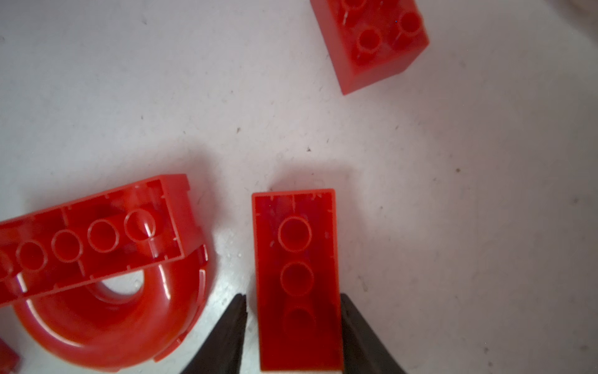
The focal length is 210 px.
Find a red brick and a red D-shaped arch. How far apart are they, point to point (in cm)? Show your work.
Red brick: at (295, 246), depth ~ 8.1 cm
Red D-shaped arch: at (107, 291), depth ~ 10.8 cm
Offset in the image plane ~ 10.0 cm
Depth offset = 10.8 - 8.1 = 2.7 cm
Distance = sqrt(offset in the image plane**2 + depth offset**2) = sqrt(10.0**2 + 2.7**2) = 10.4 cm
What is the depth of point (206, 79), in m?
0.10
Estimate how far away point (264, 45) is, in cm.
10.3
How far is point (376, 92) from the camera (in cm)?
10.1
